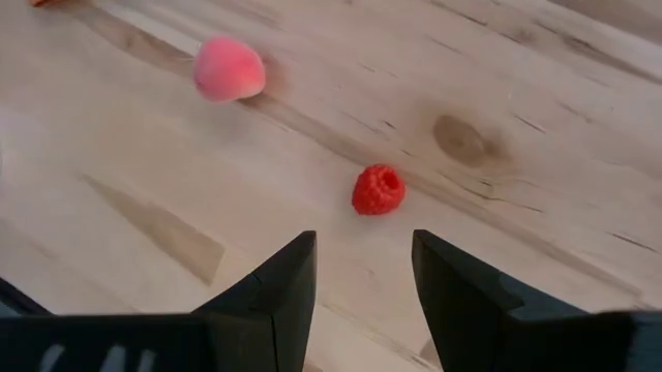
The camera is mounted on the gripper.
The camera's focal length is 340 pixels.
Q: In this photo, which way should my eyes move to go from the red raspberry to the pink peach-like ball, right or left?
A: left
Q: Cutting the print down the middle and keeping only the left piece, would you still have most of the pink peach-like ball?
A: yes
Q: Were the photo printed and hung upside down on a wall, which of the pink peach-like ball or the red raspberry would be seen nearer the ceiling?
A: the red raspberry
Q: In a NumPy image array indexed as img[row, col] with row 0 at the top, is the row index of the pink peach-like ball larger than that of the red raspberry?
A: no
